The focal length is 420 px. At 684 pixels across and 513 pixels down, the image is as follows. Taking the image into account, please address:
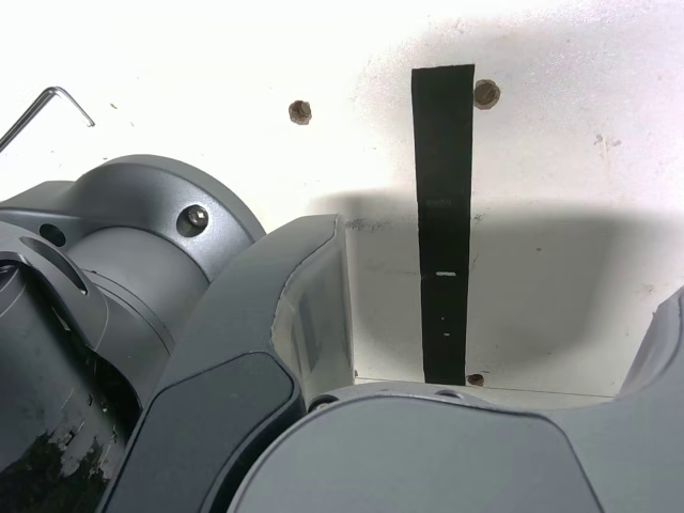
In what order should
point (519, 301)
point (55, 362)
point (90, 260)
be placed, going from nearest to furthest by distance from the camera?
1. point (55, 362)
2. point (90, 260)
3. point (519, 301)

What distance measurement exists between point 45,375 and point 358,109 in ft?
0.408

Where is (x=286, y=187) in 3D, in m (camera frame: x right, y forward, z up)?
(-0.021, 0.169, 0.028)

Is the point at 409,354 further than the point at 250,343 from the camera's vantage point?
Yes

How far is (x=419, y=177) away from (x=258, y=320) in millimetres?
96

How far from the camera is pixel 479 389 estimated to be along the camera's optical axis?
0.209 metres

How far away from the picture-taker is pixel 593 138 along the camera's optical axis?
0.137 meters

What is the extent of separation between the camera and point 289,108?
0.498ft

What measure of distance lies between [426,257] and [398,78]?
0.071 metres

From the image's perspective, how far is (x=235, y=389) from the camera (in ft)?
0.231

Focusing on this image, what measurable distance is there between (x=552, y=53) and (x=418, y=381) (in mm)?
156

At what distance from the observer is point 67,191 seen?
0.570ft

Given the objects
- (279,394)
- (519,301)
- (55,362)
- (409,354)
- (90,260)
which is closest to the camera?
(279,394)

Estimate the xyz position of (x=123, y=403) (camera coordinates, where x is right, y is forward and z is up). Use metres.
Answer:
(-0.069, 0.133, -0.047)

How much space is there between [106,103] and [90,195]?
3.7cm

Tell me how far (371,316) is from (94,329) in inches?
4.54

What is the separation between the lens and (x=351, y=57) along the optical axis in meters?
0.138

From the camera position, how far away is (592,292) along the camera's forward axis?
0.548ft

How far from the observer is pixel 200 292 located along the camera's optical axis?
167 mm

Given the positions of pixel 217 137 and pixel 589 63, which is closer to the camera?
pixel 589 63

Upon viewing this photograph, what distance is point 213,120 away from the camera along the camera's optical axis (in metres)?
0.160

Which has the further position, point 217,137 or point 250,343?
point 217,137

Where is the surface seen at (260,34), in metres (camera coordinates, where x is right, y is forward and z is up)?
(-0.026, 0.140, 0.075)
